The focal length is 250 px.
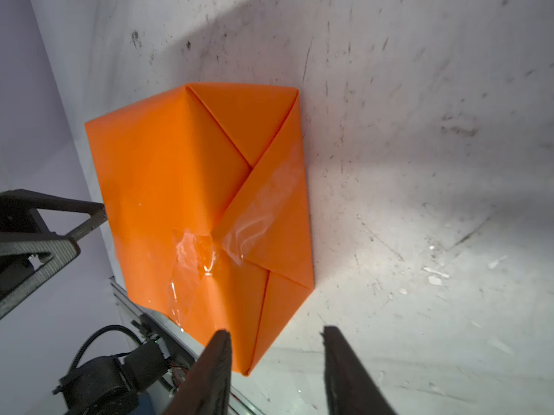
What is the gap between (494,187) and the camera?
0.104 metres

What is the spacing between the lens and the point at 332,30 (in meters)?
0.127

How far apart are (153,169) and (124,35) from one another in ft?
0.801

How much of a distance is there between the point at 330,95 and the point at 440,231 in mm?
87

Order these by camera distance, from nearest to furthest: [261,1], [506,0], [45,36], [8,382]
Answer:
[506,0] < [261,1] < [45,36] < [8,382]

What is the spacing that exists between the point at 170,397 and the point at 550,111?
69.7cm

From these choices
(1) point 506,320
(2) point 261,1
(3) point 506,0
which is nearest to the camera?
(3) point 506,0

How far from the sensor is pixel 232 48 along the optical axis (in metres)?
0.173

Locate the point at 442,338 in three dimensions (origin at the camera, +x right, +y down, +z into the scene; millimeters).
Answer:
(88, 65, 135)

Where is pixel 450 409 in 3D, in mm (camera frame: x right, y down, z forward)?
(97, 106, 143)

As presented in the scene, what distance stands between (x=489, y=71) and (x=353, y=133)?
2.27 inches

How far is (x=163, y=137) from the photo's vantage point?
104mm

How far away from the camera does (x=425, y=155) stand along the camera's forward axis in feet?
0.381

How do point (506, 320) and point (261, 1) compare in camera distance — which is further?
point (261, 1)

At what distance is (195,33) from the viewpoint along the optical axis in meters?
0.193

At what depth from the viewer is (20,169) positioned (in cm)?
51.1

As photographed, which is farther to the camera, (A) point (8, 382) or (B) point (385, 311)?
(A) point (8, 382)

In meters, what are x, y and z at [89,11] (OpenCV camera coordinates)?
(-0.240, -0.236, 0.307)

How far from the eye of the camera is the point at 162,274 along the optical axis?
141 mm

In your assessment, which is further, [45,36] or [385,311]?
[45,36]

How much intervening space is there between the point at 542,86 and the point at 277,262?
127 millimetres

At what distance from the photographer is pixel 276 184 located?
0.130 metres

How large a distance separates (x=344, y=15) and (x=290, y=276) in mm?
134
